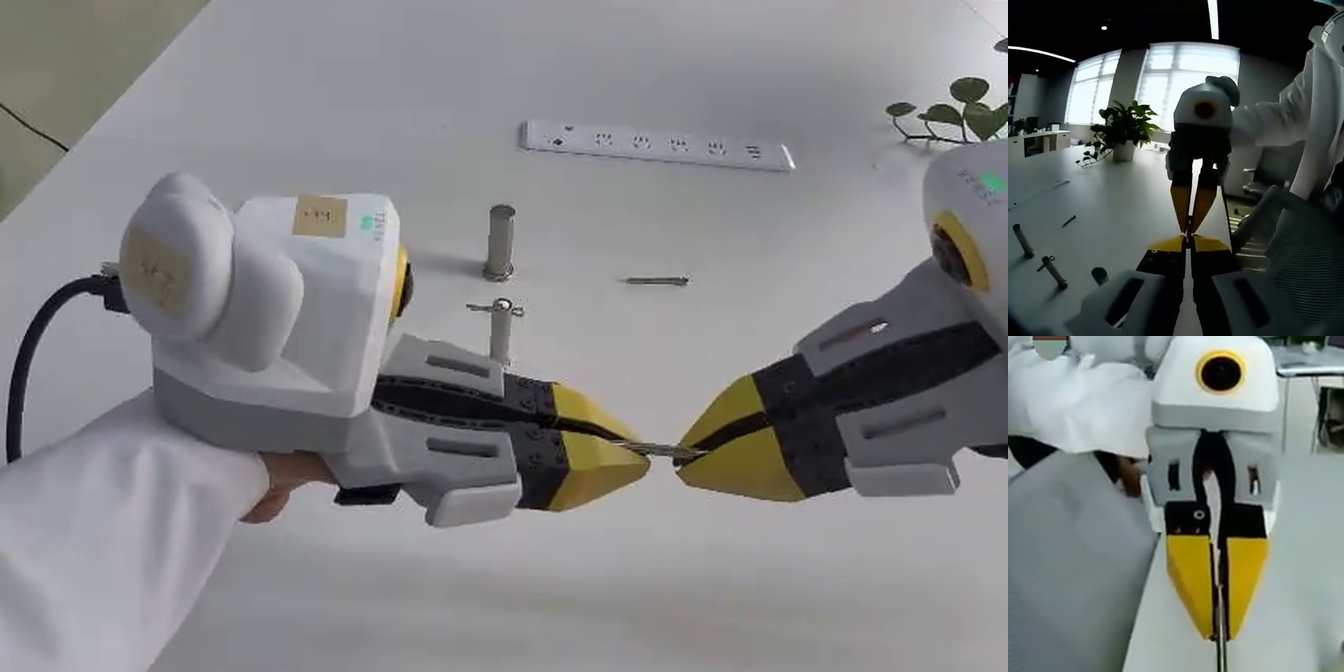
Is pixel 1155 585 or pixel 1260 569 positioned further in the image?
pixel 1155 585

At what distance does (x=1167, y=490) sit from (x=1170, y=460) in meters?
0.023

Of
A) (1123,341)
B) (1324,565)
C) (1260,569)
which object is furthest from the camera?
(1123,341)

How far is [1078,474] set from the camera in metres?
0.329

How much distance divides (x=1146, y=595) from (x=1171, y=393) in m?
0.223

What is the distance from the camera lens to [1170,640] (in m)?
0.269

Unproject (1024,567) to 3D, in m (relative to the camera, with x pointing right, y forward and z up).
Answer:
(-0.138, 0.250, -0.053)

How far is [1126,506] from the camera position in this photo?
14.89 inches

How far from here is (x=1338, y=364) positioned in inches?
22.07

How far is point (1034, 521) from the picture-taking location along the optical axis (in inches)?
10.71

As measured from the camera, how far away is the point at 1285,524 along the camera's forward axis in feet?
1.283

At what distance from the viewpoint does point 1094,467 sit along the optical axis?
1.158ft

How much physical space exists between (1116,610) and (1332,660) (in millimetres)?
226

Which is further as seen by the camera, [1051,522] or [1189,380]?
[1051,522]

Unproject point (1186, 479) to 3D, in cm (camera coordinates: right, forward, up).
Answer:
(0.5, 16.6, 1.3)

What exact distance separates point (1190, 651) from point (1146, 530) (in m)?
0.179

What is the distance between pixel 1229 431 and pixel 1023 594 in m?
0.215

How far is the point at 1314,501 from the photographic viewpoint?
0.428 metres

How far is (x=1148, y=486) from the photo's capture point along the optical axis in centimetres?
16.7

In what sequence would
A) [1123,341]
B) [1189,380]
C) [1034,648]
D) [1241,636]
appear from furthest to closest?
[1123,341] → [1241,636] → [1034,648] → [1189,380]

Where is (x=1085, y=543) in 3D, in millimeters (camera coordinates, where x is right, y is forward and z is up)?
(-96, 315, -40)

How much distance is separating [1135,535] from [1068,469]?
0.117 metres
